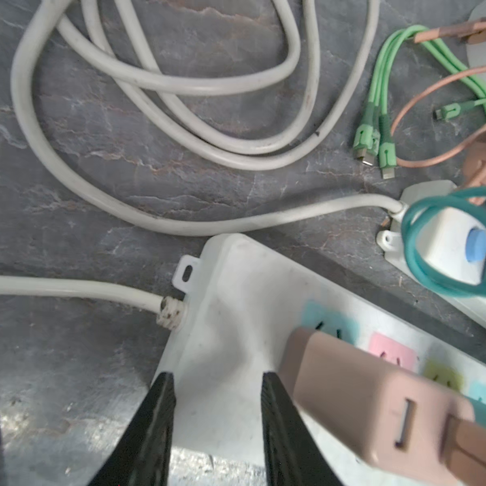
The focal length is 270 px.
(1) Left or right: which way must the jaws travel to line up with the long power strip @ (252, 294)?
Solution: Right.
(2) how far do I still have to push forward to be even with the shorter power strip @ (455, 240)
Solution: ~7.9 cm.
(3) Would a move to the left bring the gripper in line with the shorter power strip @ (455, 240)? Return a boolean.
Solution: False
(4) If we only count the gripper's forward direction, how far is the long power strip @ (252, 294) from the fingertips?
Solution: ~2.5 cm.
